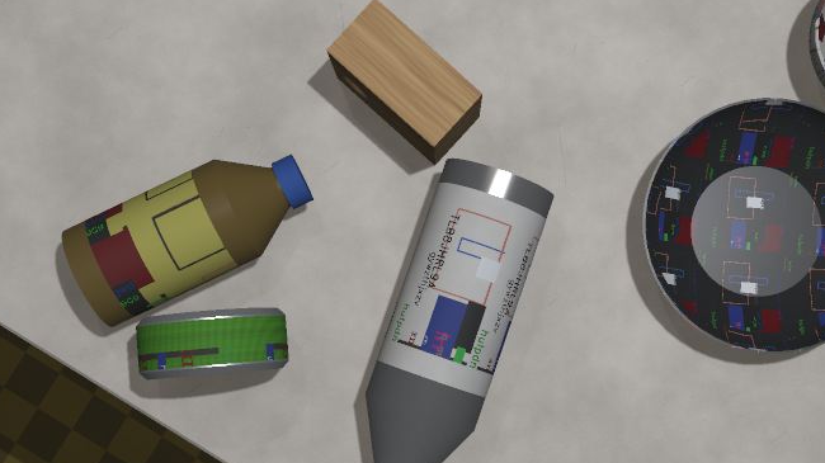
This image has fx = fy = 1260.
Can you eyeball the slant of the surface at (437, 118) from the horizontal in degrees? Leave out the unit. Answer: 0
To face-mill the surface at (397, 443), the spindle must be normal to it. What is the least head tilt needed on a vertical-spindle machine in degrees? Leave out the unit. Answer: 30
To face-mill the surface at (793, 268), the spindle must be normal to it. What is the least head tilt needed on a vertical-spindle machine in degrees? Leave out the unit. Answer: 0
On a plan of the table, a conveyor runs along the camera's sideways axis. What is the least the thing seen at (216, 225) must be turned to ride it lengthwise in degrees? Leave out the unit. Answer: 26
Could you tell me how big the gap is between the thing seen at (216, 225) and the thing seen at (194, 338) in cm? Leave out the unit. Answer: 0.6
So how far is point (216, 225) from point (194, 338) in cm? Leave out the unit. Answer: 6.8
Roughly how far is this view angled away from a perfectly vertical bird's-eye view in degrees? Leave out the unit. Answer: 6
